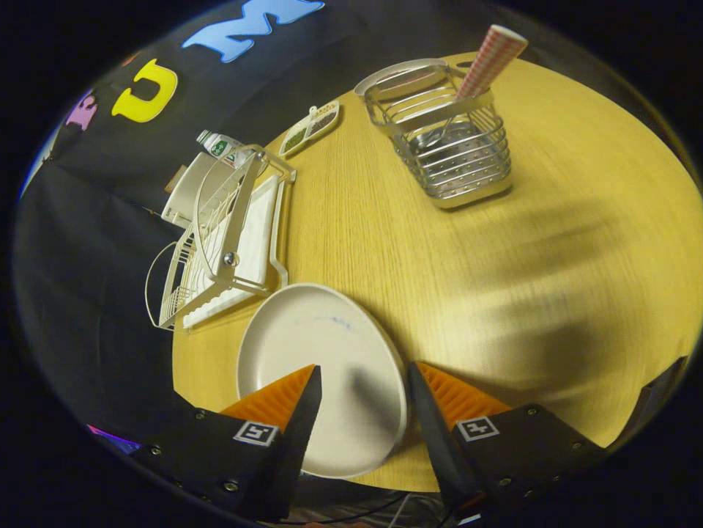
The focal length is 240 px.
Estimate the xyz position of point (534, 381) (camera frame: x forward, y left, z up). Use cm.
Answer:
(9.1, -10.4, -7.7)

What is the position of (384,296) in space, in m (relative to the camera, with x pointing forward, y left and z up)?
(0.183, -0.025, -0.029)

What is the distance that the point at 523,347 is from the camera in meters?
0.105

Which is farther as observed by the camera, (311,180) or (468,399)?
(311,180)

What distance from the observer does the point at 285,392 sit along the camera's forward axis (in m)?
0.104

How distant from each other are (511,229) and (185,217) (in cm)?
59.1

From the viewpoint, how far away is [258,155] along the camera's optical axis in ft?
1.037

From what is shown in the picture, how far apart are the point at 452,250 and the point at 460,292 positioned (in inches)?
1.43

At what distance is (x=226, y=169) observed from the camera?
0.547 meters

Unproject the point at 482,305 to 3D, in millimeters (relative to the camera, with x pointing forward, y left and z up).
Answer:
(133, -82, -29)

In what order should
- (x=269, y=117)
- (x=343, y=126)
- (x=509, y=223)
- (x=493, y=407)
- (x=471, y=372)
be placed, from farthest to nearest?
(x=269, y=117) → (x=343, y=126) → (x=509, y=223) → (x=471, y=372) → (x=493, y=407)

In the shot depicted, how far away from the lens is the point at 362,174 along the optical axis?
0.875 feet

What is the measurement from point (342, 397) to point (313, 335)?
0.224ft

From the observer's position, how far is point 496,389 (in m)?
0.104

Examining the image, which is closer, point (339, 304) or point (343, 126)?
point (339, 304)

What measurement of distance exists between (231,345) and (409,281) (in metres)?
0.283

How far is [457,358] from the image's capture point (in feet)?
0.422

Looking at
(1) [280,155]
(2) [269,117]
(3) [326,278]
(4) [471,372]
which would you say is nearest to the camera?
(4) [471,372]

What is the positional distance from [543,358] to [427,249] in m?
0.122

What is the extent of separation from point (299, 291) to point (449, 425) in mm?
170

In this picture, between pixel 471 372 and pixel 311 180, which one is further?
pixel 311 180

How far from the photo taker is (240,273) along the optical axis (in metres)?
0.341

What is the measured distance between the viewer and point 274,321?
0.235 metres
